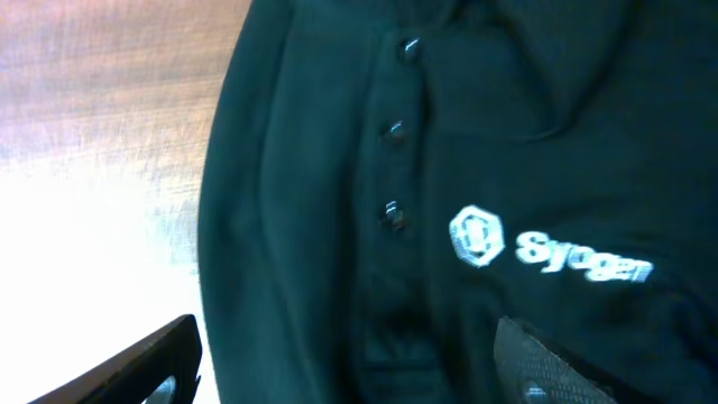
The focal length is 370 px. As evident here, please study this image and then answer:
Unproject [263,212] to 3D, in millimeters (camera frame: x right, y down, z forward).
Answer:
(-42, 5, 164)

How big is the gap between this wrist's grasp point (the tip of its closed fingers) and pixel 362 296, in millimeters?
60

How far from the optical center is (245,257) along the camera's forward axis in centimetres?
16.3

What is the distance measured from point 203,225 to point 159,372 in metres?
0.10

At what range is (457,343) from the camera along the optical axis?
0.479 feet

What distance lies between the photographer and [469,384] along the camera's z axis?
143 mm

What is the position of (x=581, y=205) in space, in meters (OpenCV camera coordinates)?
(0.096, 0.002, 0.154)

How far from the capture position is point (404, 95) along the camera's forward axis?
166 millimetres

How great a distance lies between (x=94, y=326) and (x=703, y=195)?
27.4 cm

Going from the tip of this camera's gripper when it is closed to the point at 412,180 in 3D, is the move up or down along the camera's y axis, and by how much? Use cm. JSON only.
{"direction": "up", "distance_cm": 4.4}

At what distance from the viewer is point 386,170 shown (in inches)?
6.37

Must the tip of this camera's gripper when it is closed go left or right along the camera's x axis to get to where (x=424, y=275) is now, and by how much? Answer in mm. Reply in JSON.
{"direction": "right", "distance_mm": 29}

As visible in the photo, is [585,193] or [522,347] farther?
[585,193]

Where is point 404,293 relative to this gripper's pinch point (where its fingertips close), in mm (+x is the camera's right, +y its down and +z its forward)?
(21, 4, 57)

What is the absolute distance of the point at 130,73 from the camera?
20.0 cm

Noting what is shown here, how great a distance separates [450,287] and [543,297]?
0.122 feet

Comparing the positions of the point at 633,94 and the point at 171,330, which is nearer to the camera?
the point at 171,330

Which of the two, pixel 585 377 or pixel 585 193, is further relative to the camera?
pixel 585 193

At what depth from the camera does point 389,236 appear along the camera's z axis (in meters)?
0.16

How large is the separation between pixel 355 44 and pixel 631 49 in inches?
4.95

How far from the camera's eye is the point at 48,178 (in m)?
0.19

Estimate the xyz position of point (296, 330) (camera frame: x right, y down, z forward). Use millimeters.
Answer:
(-24, 54, 152)

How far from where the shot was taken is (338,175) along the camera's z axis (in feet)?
0.54

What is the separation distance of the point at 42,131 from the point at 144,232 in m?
0.09
